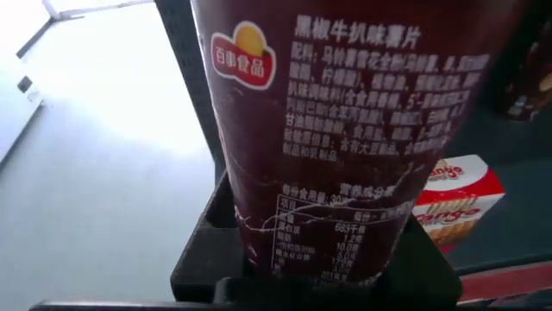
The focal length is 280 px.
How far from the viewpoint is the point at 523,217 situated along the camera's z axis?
383 millimetres

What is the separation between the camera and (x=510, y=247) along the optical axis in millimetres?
355

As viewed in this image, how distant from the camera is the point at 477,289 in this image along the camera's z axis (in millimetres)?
336

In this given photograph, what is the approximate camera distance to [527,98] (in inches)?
18.20

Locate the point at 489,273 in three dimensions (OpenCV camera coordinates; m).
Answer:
(0.256, 0.136, 0.334)

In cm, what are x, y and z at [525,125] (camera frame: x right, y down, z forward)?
(44.9, -6.1, 50.1)

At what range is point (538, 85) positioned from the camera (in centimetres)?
44.2

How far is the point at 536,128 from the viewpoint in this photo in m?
0.50

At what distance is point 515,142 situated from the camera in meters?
0.48

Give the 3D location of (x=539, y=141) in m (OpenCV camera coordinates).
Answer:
(0.452, -0.032, 0.478)

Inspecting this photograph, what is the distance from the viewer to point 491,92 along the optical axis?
1.696ft

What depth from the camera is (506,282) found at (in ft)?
1.11

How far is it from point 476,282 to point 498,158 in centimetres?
23.3
